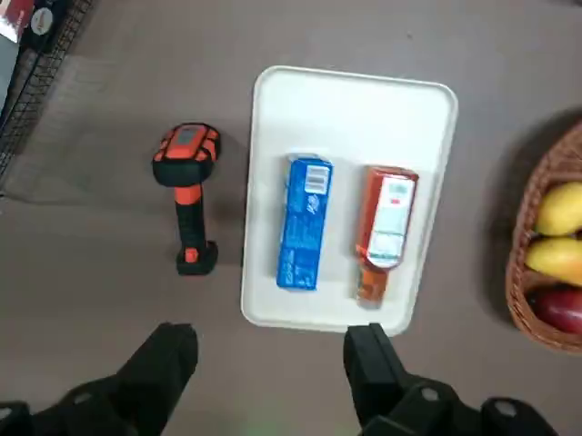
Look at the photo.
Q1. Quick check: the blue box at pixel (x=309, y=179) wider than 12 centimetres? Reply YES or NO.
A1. NO

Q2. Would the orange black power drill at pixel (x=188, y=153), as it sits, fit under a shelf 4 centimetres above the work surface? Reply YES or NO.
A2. NO

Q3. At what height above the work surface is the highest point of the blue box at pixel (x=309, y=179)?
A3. 5.9 centimetres

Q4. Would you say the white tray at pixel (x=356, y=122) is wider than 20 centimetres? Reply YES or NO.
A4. YES

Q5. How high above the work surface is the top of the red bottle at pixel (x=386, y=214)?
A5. 6.2 centimetres

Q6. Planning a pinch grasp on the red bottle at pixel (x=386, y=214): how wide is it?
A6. 6.0 centimetres

